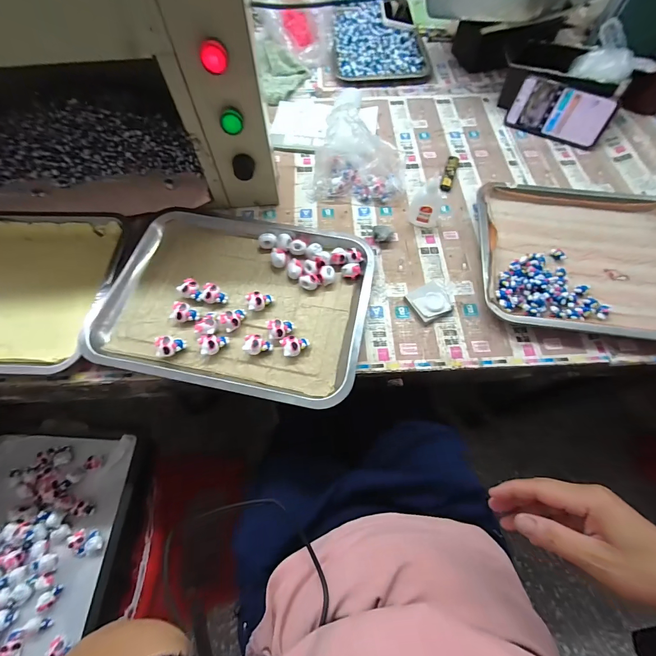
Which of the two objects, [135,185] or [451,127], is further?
[451,127]

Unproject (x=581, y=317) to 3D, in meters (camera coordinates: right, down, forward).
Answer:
(0.334, -0.014, 0.422)

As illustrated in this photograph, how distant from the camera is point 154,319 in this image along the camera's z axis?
1.416ft

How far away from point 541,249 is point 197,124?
517mm

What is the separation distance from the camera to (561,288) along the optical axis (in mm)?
443

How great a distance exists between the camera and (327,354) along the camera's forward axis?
16.24 inches

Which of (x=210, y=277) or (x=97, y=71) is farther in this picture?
(x=97, y=71)

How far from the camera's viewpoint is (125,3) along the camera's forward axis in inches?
11.94

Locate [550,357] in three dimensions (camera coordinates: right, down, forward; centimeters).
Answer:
(28.9, 3.8, 41.5)

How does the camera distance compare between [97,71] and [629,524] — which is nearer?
[629,524]

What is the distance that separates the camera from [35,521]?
20.34 inches

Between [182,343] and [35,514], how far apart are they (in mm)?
443

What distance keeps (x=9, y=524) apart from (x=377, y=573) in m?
0.621

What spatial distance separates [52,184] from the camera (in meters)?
0.527

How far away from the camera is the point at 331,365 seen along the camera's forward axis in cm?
40.6

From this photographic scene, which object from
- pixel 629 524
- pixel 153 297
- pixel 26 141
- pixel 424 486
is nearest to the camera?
pixel 629 524

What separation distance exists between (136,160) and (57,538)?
638mm

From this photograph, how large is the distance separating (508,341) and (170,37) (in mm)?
520

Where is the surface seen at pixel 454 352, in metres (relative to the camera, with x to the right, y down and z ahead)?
(0.167, 0.033, 0.420)

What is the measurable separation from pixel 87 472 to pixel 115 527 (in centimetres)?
15.7

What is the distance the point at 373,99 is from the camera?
650mm

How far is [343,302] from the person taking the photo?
17.56 inches

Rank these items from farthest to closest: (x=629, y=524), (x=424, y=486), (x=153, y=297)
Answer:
(x=153, y=297) > (x=424, y=486) > (x=629, y=524)
